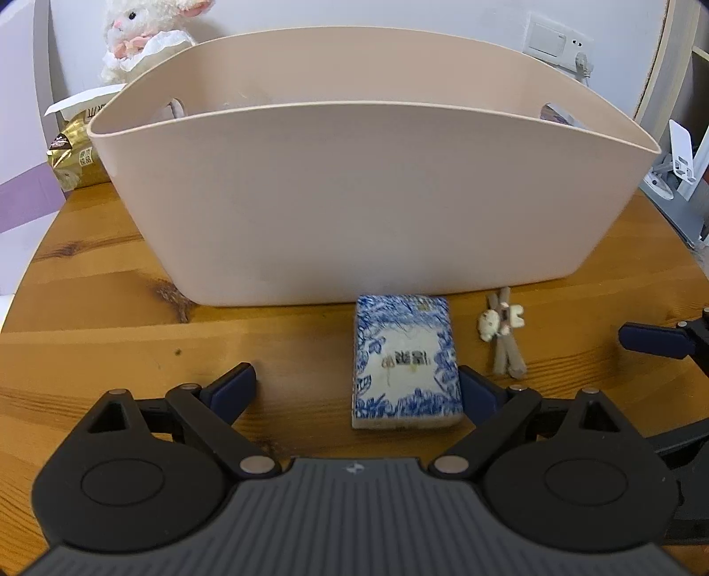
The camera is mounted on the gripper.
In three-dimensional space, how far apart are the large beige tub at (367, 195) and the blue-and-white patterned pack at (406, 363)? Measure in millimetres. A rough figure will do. approx. 73 mm
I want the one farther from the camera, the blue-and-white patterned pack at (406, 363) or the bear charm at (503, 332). the bear charm
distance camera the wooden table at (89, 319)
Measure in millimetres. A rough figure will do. approx. 172 mm
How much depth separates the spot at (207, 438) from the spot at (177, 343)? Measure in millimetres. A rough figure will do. approx. 101 mm
